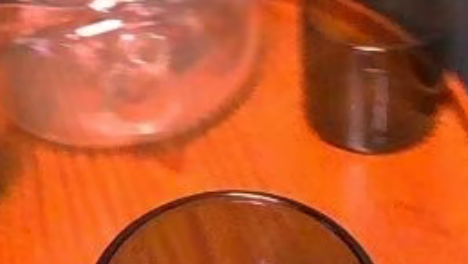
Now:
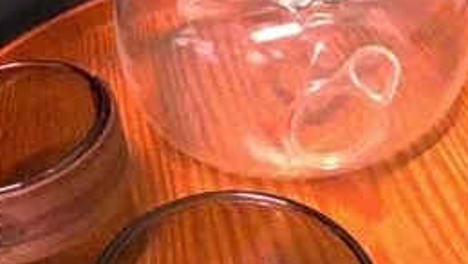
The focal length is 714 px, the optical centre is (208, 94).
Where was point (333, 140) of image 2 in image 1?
[145, 114]
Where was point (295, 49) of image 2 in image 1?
[110, 43]
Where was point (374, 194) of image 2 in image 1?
[182, 155]
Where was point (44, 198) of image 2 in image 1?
out of view
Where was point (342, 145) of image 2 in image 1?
[152, 118]
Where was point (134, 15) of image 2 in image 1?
out of view
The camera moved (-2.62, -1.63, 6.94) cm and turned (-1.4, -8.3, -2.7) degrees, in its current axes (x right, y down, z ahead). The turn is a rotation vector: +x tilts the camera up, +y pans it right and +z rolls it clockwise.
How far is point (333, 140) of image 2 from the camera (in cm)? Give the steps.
Same point in image 1: (145, 114)
Lens distortion: small
Without the rotation = (145, 114) rotated by (1.4, 8.3, 2.7) degrees = (248, 96)
Parallax in x = 248 − 333 = -85 px
Pixels from centre = 248 − 208 = 40 px
Depth = (focal length × move right − pixels from centre × move ahead) ÷ parallax = (714 × (-2.62) − 40 × 6.94) ÷ (-85) = (-1870.68 − 277.6) ÷ (-85) = -2148.28 ÷ (-85) = 25.3 cm
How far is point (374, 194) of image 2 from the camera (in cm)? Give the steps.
Same point in image 1: (182, 155)
Lens distortion: small
Without the rotation = (182, 155) rotated by (1.4, 8.3, 2.7) degrees = (283, 139)
Parallax in x = 283 − 374 = -91 px
Pixels from centre = 283 − 208 = 75 px
Depth = (focal length × move right − pixels from centre × move ahead) ÷ parallax = (714 × (-2.62) − 75 × 6.94) ÷ (-91) = (-1870.68 − 520.5) ÷ (-91) = -2391.18 ÷ (-91) = 26.3 cm
